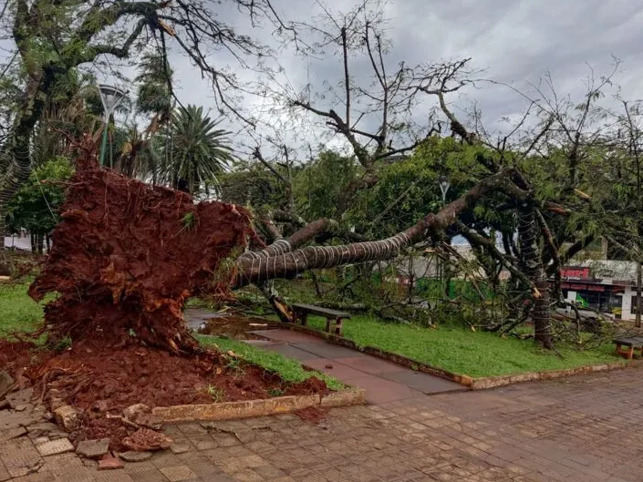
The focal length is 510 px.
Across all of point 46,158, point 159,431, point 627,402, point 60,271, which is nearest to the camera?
point 159,431

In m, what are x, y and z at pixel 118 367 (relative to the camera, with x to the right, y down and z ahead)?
(-2.00, 1.24, 5.01)

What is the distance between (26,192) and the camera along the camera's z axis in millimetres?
22845

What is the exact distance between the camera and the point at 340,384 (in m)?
6.15

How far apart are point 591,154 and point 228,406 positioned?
911 cm

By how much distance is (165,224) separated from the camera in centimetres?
553

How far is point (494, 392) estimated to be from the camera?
23.9ft

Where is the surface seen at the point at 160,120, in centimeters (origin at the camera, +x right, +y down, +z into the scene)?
(-430, -320, 1363)

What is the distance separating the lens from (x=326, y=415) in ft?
17.2

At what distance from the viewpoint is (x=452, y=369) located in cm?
788

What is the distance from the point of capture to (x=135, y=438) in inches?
151

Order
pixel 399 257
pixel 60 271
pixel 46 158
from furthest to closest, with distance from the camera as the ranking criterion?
pixel 46 158, pixel 399 257, pixel 60 271

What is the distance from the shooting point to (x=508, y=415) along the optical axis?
6124mm

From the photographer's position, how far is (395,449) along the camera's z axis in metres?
4.56

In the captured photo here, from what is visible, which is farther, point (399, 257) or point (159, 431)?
point (399, 257)

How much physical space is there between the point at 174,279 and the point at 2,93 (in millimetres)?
6645

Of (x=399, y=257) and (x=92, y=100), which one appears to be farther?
(x=92, y=100)

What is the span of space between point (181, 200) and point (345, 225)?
22.3ft

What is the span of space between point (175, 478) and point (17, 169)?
7.31 m

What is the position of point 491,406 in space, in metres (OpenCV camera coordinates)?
(2.13, 2.08, 6.44)

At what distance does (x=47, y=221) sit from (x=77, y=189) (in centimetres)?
2146

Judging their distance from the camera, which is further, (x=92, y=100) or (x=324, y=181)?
(x=92, y=100)

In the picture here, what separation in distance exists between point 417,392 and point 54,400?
433 centimetres
